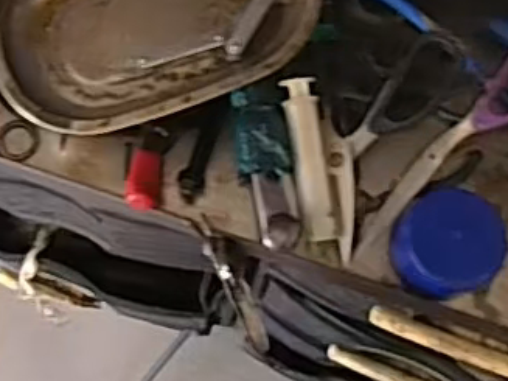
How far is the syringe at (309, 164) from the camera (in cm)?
57.7
